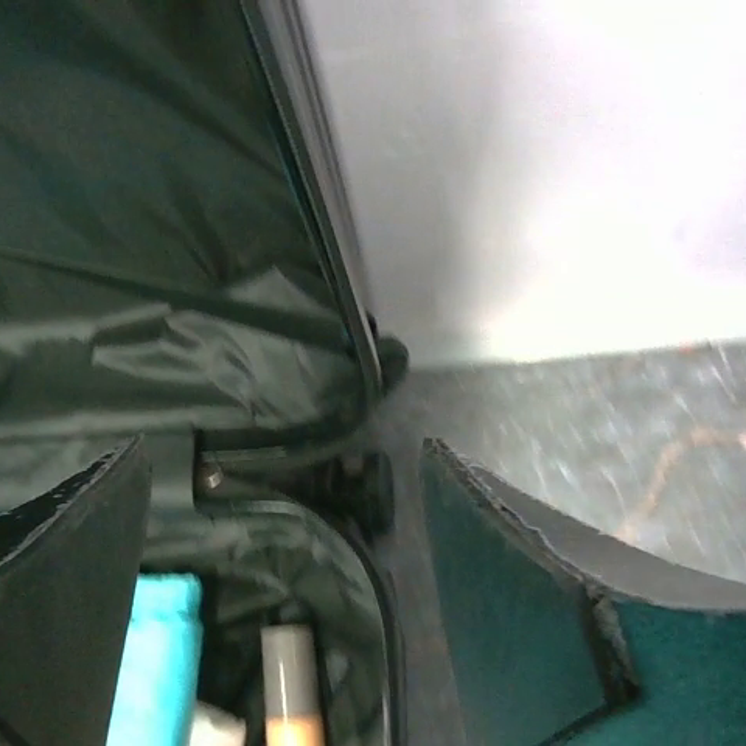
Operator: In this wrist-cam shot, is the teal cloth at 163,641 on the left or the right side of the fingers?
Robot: left
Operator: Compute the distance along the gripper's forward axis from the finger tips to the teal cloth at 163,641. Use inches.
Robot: about 1.1 inches
